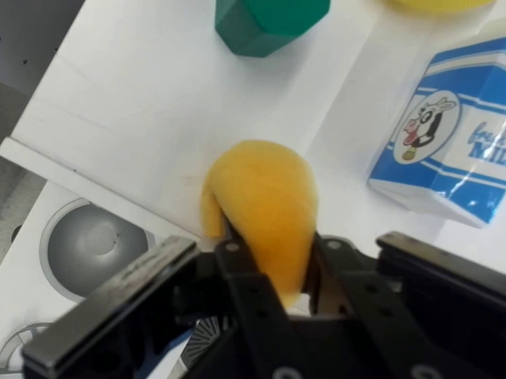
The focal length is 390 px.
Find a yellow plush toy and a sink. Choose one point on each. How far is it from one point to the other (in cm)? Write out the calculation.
Yellow plush toy: pixel (267, 185), depth ≈ 14.9 cm
Sink: pixel (91, 258), depth ≈ 60.3 cm
Offset in the image plane ≈ 22.0 cm
Depth offset = 60.3 − 14.9 = 45.4 cm
Distance = √(offset in the image plane² + depth offset²) = √(22.0² + 45.4²) = 50.4 cm
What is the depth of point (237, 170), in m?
0.156
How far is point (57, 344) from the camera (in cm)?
8.4
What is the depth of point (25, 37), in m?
0.370
